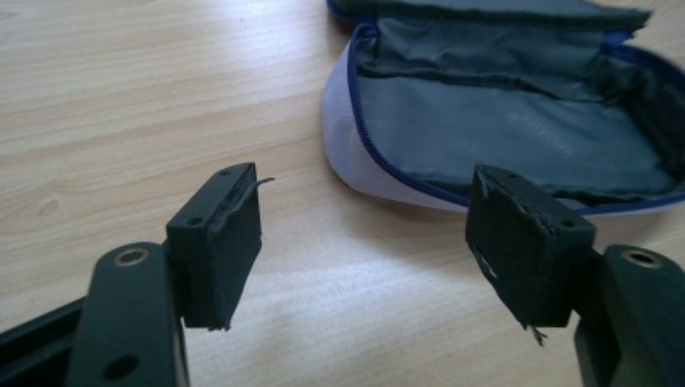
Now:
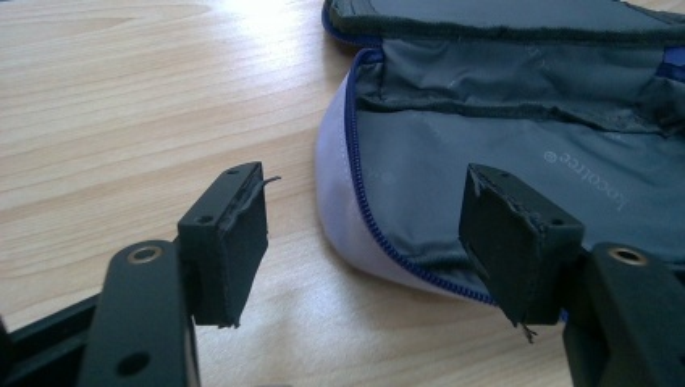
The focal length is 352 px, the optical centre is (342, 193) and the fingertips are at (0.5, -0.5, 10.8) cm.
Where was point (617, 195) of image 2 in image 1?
[565, 147]
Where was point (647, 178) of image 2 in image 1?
[589, 134]
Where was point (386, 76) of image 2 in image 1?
[380, 49]
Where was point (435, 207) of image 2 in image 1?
[419, 149]
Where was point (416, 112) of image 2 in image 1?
[404, 78]
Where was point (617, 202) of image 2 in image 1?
[565, 151]
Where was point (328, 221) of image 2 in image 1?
[334, 158]
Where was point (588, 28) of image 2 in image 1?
[544, 12]
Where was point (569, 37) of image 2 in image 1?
[529, 20]
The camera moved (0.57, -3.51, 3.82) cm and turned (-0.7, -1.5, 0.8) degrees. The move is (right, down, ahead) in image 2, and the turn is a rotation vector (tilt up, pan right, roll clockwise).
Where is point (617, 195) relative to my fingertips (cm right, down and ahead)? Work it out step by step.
Same point in image 1: (565, 147)
Lens distortion: small
Corrected for the turn = (565, 147) rotated by (0.7, 1.5, -0.8) degrees = (578, 139)
Disparity in y = 139 - 195 = -56 px
Pixels from centre = 139 - 193 = -54 px
Depth = (focal length * move down - pixels from centre * move ahead) / disparity = (352 * (-3.51) - (-54) * 3.82) / (-56) = (-1235.52 - (-206.28)) / (-56) = -1029.24 / (-56) = 18.4 cm
Right of the camera: about 14.6 cm
Down from the camera: about 0.1 cm
Offset = (right, down, depth) - fingertips = (14.6, 0.1, 18.4) - (0.5, -0.5, 10.8) = (14.1, 0.6, 7.6) cm
Would closing now pinch that exact spot? no
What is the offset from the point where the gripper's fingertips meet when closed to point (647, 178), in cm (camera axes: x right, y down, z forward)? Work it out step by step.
Same point in image 1: (589, 134)
Lens distortion: small
Corrected for the turn = (589, 134) rotated by (0.7, 1.5, -0.8) degrees = (603, 125)
Disparity in y = 125 - 178 = -53 px
Pixels from centre = 125 - 193 = -68 px
Depth = (focal length * move down - pixels from centre * move ahead) / disparity = (352 * (-3.51) - (-68) * 3.82) / (-53) = (-1235.52 - (-259.76)) / (-53) = -975.76 / (-53) = 18.4 cm
Right of the camera: about 16.1 cm
Down from the camera: about -0.8 cm
Offset = (right, down, depth) - fingertips = (16.1, -0.8, 18.4) - (0.5, -0.5, 10.8) = (15.6, -0.3, 7.6) cm
Would closing now pinch that exact spot? no
